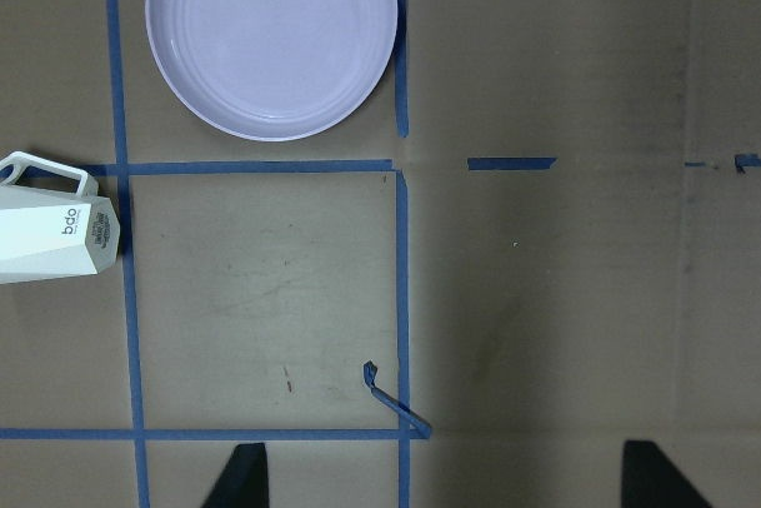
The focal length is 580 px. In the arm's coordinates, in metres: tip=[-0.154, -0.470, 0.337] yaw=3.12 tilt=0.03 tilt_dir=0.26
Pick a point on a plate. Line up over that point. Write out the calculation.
Plate: at (270, 30)
Going straight down, the gripper lands at: (428, 261)
Offset right in the image ≈ -0.127 m
Offset up in the image ≈ 0.192 m
Image right, in the arm's axes = (cos(yaw), sin(yaw)) = (cos(3.12), sin(3.12)) = (-1.000, 0.022)
Image up, in the arm's axes = (-sin(yaw), cos(yaw)) = (-0.022, -1.000)
Move = offset right × image right + offset up × image up = -0.127 × (-1.000, 0.022) + 0.192 × (-0.022, -1.000) = (0.123, -0.195) m
Target = tip + move = (-0.154, -0.470) + (0.123, -0.195) = (-0.031, -0.665) m
Distance to move = √(0.123² + (-0.195)²) = 0.231 m
Already lined up (within 0.02 m)? 0.231 ≥ 0.02, so no
